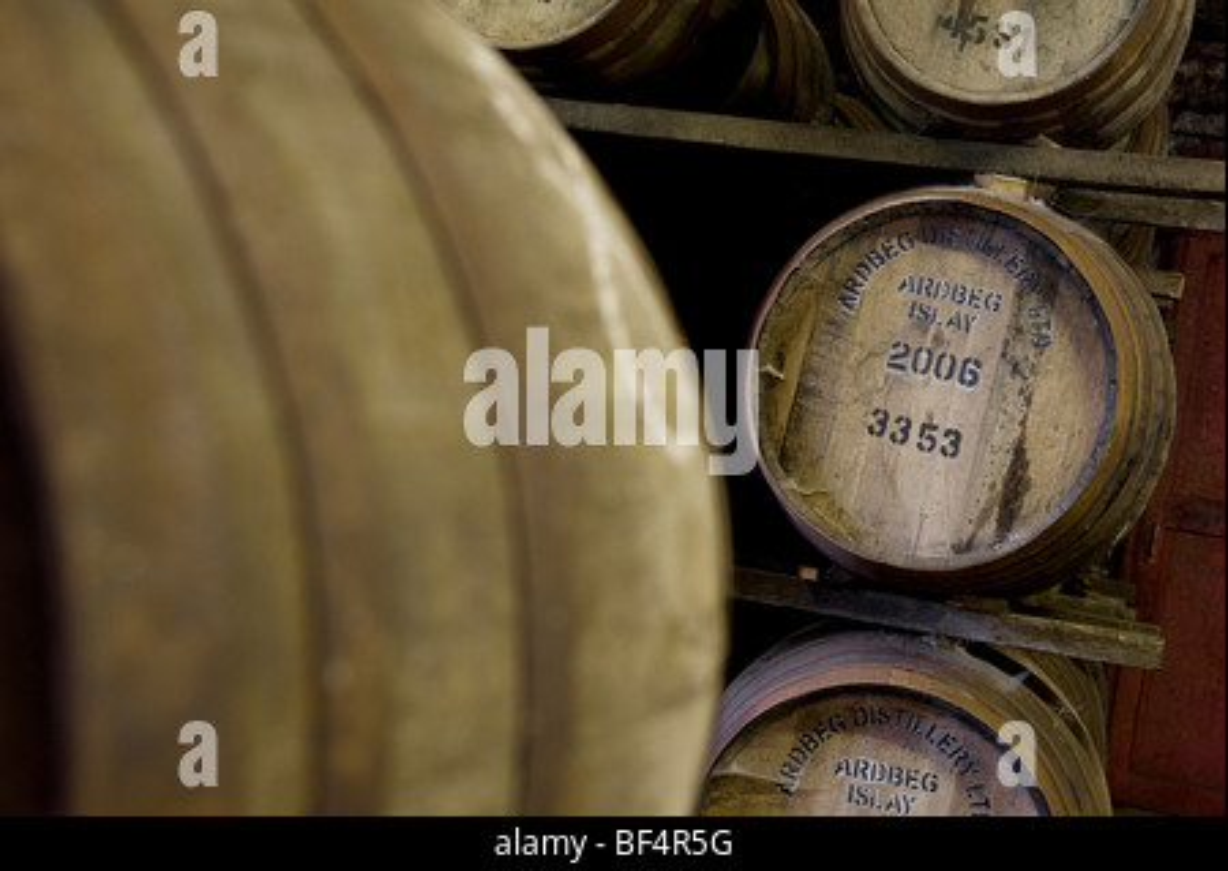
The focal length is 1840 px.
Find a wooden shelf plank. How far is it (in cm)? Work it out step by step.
Pixel: (959, 621)
Opposite edges: (735, 582), (1161, 648)
Apparent size = √((1161 − 735)² + (648 − 582)²) = 431 px
True size ≈ 65.2 cm
Distance from the camera = focal length × true size ÷ apparent size = 1840 × 65.2 ÷ 431 = 278.3 cm
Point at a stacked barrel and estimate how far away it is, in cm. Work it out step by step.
Pixel: (961, 391)
Opposite edges: (759, 315), (1158, 468)
Apparent size = √((1158 − 759)² + (468 − 315)²) = 427 px
True size ≈ 63.4 cm
Distance from the camera = focal length × true size ÷ apparent size = 1840 × 63.4 ÷ 427 = 273.2 cm
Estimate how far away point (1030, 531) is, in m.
2.630
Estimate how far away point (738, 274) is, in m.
3.684
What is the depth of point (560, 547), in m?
1.481
